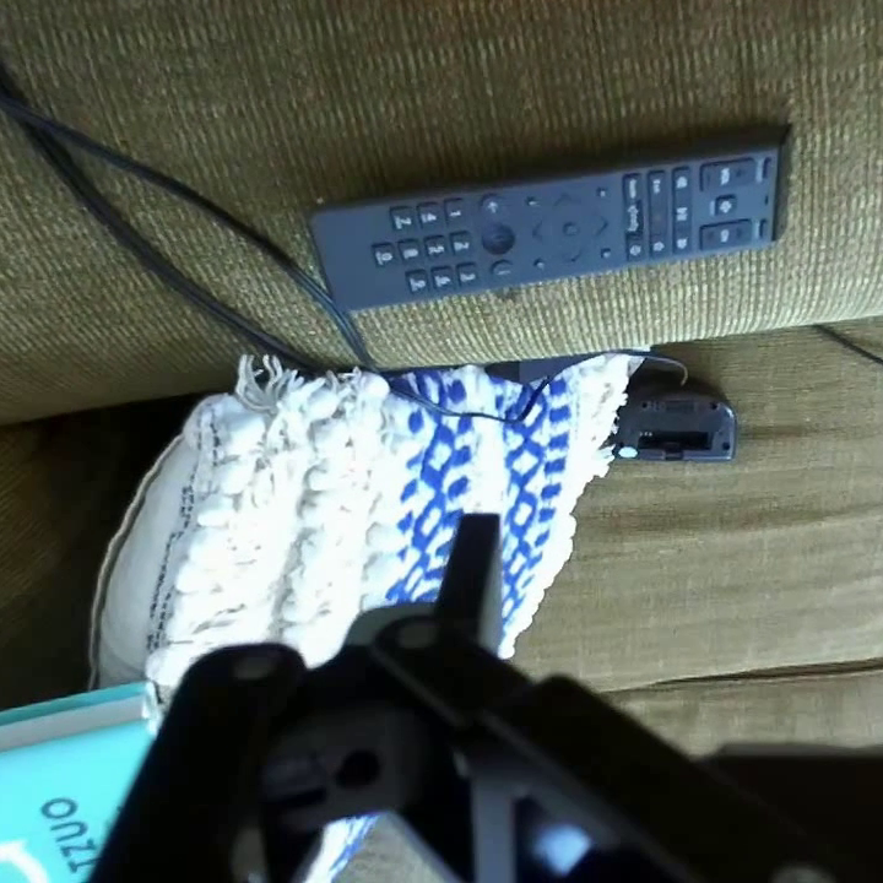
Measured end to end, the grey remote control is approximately 17cm.
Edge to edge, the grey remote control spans 4cm.
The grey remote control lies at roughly 33cm from the camera.
